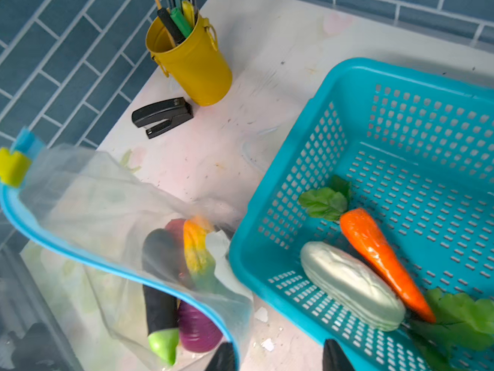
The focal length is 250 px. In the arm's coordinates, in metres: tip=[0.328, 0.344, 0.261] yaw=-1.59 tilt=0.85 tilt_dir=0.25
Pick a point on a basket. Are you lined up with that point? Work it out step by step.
Basket: pixel (454, 85)
Where the gripper would land if lowered vertically: (318, 326)
Offset right in the image ~ 0.145 m
Offset up in the image ~ 0.203 m
Image right, in the arm's axes = (cos(yaw), sin(yaw)) = (cos(-1.59), sin(-1.59)) = (-0.019, -1.000)
Image up, in the arm's axes = (-sin(yaw), cos(yaw)) = (1.000, -0.019)
Move = offset right * image right + offset up * image up = 0.145 * (-0.019, -1.000) + 0.203 * (1.000, -0.019) = (0.200, -0.149) m
Target = tip + move = (0.328, 0.344) + (0.200, -0.149) = (0.528, 0.195) m
Length of the move = sqrt(0.200**2 + (-0.149)**2) = 0.249 m
Lined up (within 0.02 m)? 0.249 >= 0.02, so no
